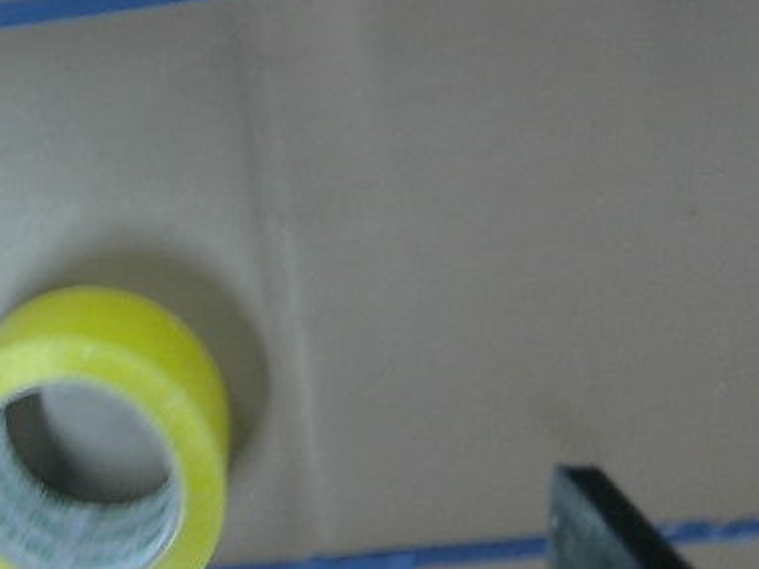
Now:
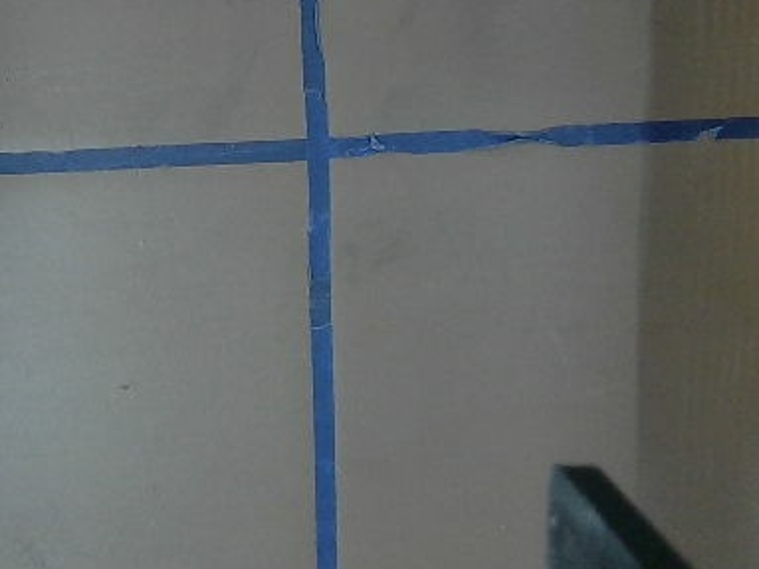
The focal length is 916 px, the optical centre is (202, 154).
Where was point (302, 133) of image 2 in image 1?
out of view
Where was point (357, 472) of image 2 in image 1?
out of view
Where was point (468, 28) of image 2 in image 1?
out of view
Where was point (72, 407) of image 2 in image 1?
[623, 243]
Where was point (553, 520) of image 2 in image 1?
on the gripper
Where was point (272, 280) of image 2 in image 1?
out of view
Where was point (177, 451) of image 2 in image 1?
out of view
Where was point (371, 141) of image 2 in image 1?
out of view
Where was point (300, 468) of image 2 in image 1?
out of view
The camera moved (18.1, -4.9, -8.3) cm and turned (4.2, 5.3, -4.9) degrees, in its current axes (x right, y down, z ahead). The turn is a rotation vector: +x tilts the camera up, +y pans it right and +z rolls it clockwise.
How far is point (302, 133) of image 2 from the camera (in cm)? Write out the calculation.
Match in image 1: out of view, so can't triangulate
Depth: about 41.4 cm
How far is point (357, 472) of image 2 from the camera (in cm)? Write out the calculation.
Match in image 1: out of view, so can't triangulate
Depth: about 43.6 cm
